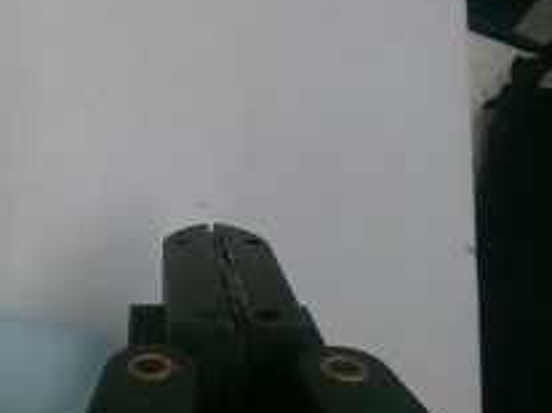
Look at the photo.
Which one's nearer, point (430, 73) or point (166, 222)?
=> Point (166, 222).
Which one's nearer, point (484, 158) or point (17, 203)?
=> Point (17, 203).
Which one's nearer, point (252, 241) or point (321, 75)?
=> Point (252, 241).
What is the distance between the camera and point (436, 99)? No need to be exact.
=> 7 in.
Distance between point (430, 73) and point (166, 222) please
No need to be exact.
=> 4 in.
